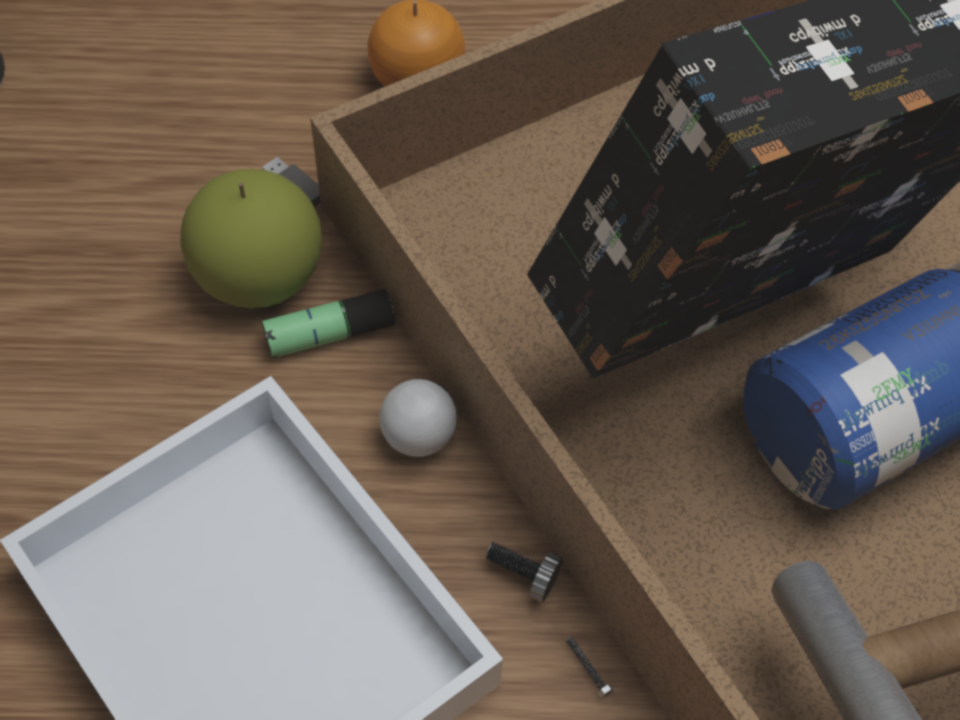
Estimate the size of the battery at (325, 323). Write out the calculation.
Physical span ≈ 7.1 cm
Edge pixels: (266, 340), (392, 306)
Apparent span = √((392 − 266)² + (340 − 306)²) = 131 px
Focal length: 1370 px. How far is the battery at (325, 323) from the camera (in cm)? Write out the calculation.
Distance from the camera = focal length × physical span / apparent span = 1370 × 7.1 / 131 = 74.3 cm
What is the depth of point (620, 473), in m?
0.711
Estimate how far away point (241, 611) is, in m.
0.665
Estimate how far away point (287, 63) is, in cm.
87.4
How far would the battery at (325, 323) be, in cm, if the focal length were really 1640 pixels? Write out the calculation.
Distance from the camera = focal length × physical span / apparent span = 1640 × 7.1 / 131 = 88.9 cm
